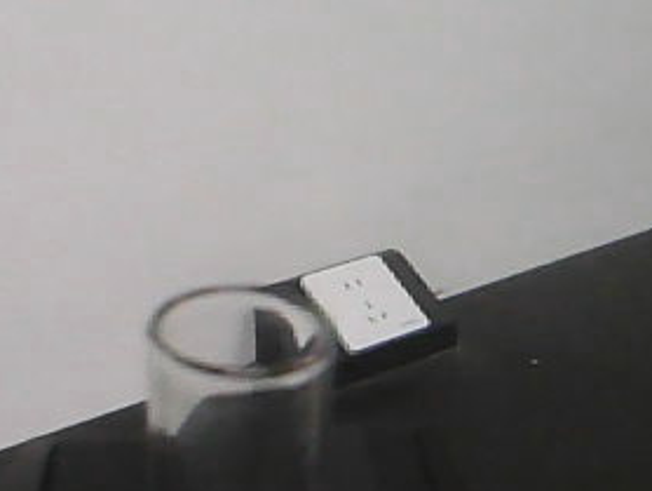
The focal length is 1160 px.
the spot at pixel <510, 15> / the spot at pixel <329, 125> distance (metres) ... 0.216
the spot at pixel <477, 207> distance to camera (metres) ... 1.108
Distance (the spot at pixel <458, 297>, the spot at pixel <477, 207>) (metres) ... 0.086
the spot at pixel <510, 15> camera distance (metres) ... 1.070
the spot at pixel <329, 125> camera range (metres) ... 0.981
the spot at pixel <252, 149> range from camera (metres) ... 0.941
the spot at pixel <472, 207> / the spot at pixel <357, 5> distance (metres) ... 0.241
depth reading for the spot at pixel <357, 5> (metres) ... 0.967
